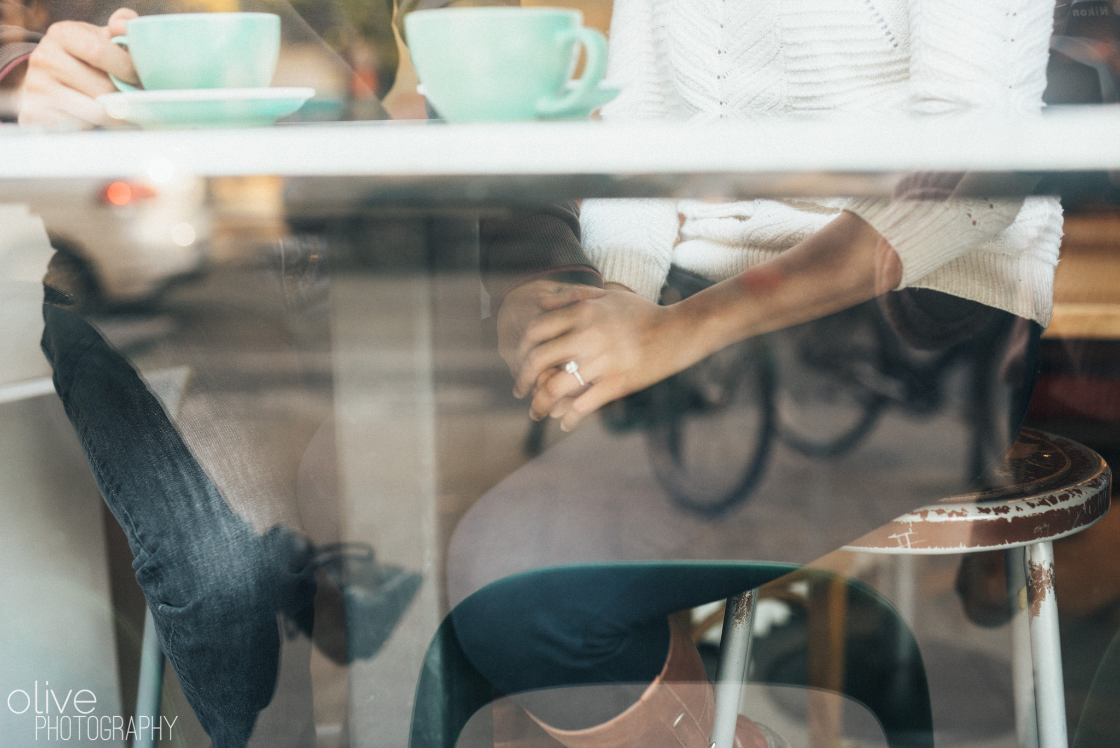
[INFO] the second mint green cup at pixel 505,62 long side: 136 millimeters
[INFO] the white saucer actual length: 153 millimeters
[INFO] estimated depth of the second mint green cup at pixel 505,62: 585 millimeters
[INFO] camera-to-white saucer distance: 624 millimeters
